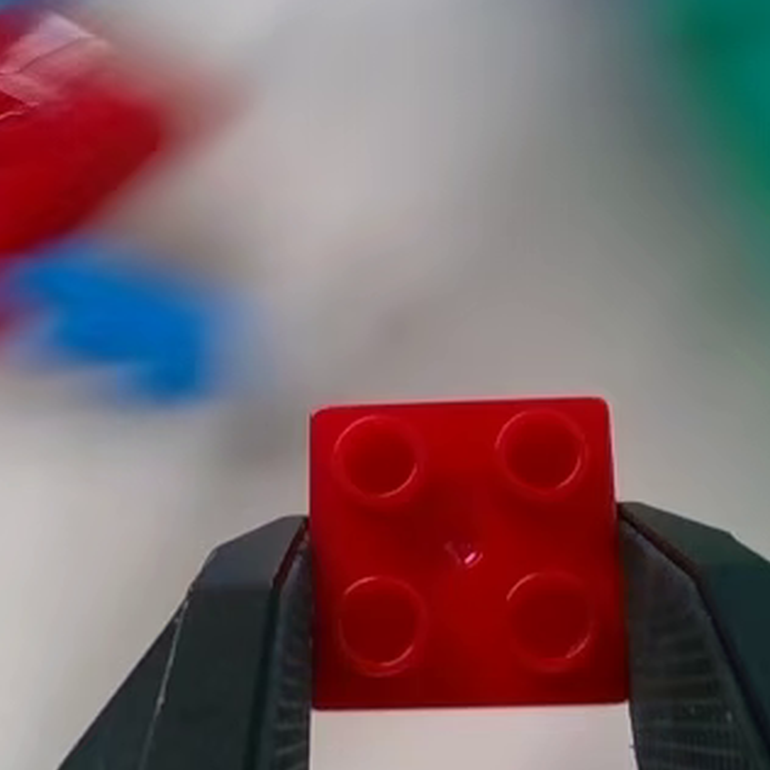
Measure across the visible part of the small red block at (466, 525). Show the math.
Actual span ≈ 3.0 cm
Opposite edges: (463, 400), (471, 707)
Span in pixels = √((471 - 463)² + (707 - 400)²) = 307 px
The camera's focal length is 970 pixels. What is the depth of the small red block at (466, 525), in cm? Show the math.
Depth = focal length · actual span / span in pixels = 970 · 3.0 / 307 = 9.5 cm
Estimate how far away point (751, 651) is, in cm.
6.8
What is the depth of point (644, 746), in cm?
8.8
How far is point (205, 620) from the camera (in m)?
0.07
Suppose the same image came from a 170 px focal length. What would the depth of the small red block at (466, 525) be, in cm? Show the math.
Depth = focal length · actual span / span in pixels = 170 · 3.0 / 307 = 1.7 cm
